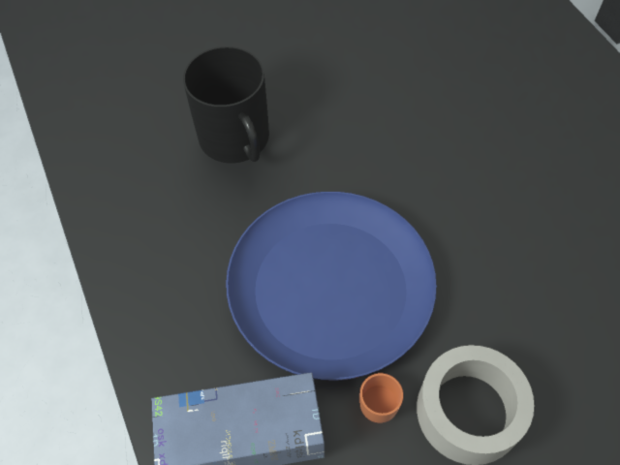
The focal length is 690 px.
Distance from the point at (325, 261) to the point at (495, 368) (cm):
22.6
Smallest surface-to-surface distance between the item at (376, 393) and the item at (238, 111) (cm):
29.4
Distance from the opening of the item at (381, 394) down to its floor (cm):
2.9
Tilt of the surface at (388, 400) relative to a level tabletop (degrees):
0
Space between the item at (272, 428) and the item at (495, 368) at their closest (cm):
10.2
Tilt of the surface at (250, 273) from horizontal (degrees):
26
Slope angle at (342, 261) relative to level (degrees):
0
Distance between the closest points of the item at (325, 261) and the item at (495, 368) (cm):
3.0
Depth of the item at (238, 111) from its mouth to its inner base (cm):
10.5
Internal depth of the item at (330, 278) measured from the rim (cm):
2.4
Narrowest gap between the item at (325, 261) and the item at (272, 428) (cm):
0.5
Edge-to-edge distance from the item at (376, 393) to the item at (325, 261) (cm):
0.4
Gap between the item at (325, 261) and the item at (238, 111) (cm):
6.2
